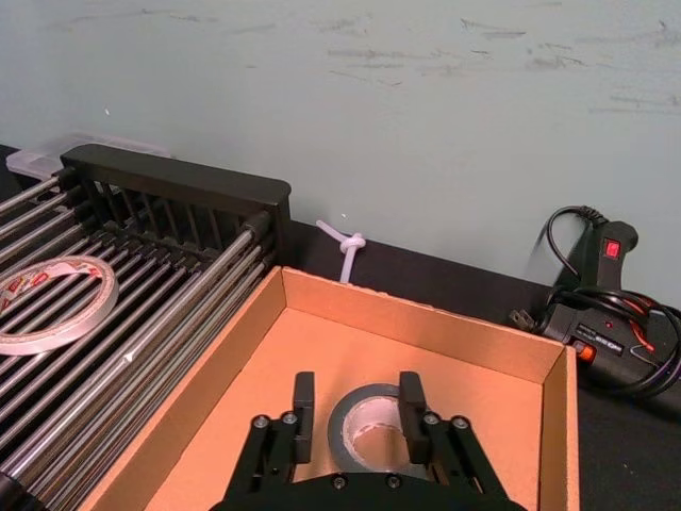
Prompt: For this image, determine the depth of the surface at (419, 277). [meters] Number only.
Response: 0.356

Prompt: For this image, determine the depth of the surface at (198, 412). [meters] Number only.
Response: 0.247

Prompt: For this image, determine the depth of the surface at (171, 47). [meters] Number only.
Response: 0.375

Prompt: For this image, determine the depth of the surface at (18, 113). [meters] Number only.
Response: 0.538

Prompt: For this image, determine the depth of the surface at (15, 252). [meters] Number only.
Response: 0.326

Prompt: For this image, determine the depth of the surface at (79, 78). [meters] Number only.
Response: 0.450

